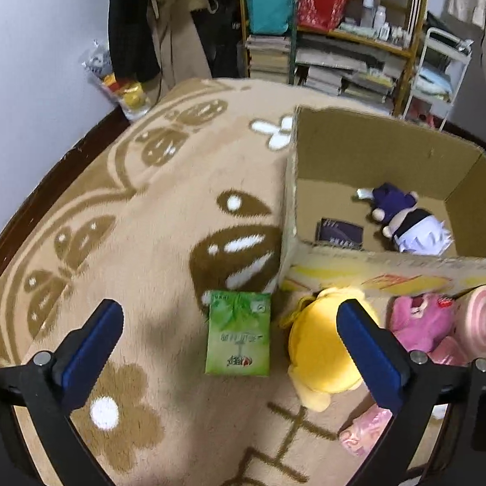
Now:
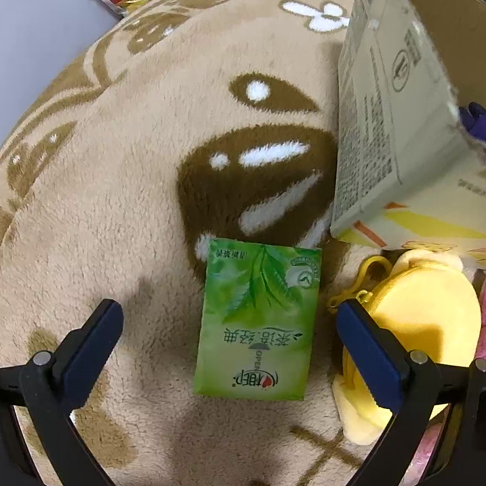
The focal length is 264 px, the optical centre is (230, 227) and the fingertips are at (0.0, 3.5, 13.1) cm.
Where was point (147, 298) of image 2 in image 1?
[173, 328]
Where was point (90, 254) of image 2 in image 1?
[134, 304]
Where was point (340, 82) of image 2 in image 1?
[285, 190]
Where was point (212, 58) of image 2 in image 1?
[204, 178]
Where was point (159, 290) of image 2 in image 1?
[181, 323]
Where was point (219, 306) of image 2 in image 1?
[217, 322]
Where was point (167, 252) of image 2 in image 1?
[185, 301]
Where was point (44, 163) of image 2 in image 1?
[91, 244]
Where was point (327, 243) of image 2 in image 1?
[277, 291]
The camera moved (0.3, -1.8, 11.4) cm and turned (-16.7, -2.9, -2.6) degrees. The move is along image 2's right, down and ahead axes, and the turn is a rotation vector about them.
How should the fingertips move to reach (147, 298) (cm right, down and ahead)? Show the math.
Match in image 1: (173, 328)
Lens distortion: too large to triangulate
Estimated depth ≈ 14.0 cm
Right of the camera ≈ -4.7 cm
Down from the camera ≈ 4.0 cm
From the fingertips = (right, down, depth) - fingertips = (-4.7, 4.0, 14.0) - (0.0, 3.5, 13.1) = (-4.7, 0.5, 0.9) cm
If I closed now, would that point be between the fingertips? maybe
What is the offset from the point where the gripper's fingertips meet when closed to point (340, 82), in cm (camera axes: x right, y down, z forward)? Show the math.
Match in image 1: (285, 190)
Lens distortion: too large to triangulate
Estimated depth ≈ 15.3 cm
Right of the camera ≈ 7.7 cm
Down from the camera ≈ -10.1 cm
From the fingertips = (right, down, depth) - fingertips = (7.7, -10.1, 15.3) - (0.0, 3.5, 13.1) = (7.7, -13.6, 2.2) cm
If I closed now, would that point be between the fingertips? no
